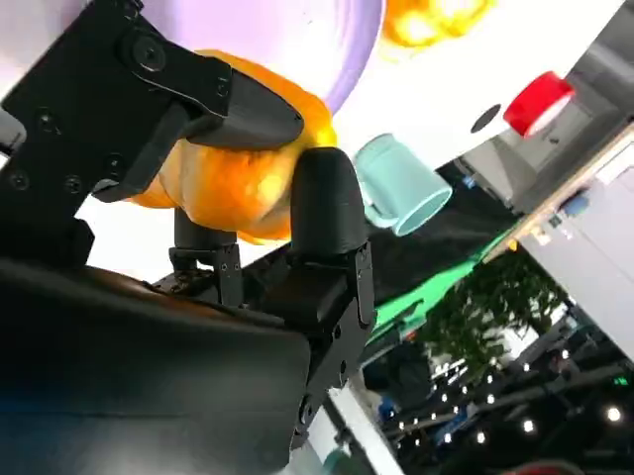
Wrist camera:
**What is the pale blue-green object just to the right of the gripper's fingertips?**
It is a mug.

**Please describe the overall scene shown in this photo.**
A black robotic gripper is working above a white table that holds several brightly coloured items. The view is tilted, and the background shows a room with greenery and a number of small bright lights.

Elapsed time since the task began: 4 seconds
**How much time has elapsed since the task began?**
4 seconds

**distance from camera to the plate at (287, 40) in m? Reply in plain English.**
The camera is separated from the plate at (287, 40) by 0.24 m.

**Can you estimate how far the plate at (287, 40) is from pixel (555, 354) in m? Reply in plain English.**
The distance from pixel (555, 354) to the plate at (287, 40) is 5.07 m.

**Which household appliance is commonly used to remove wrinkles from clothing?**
An iron

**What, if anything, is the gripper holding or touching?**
The gripper is grasping an orange, bread-like object.

